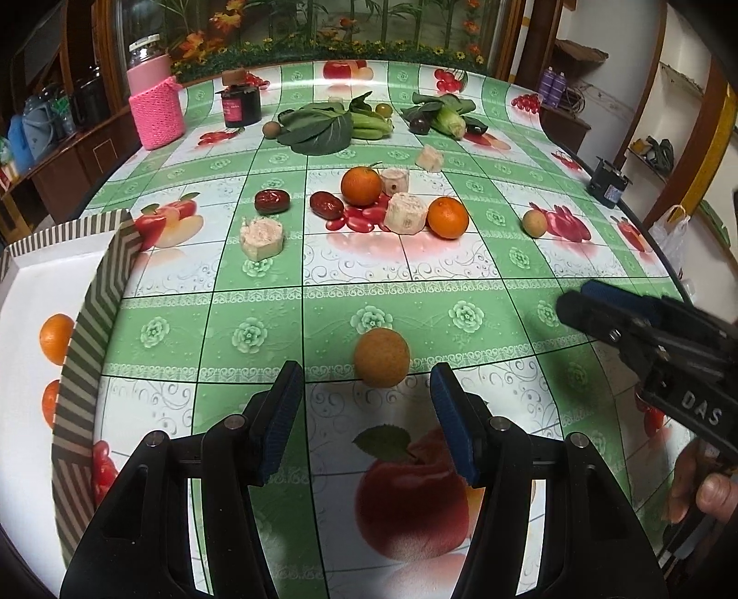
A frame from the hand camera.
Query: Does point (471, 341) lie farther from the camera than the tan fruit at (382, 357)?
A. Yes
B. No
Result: A.
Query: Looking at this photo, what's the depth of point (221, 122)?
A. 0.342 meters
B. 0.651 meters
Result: A.
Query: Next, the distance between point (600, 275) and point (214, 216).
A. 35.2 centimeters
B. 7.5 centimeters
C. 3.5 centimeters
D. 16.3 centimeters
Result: A.
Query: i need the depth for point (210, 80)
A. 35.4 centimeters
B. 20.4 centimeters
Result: A.
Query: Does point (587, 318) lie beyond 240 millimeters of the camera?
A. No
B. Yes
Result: A.
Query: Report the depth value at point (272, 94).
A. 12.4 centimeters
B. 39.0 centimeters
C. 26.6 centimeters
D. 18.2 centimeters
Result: B.
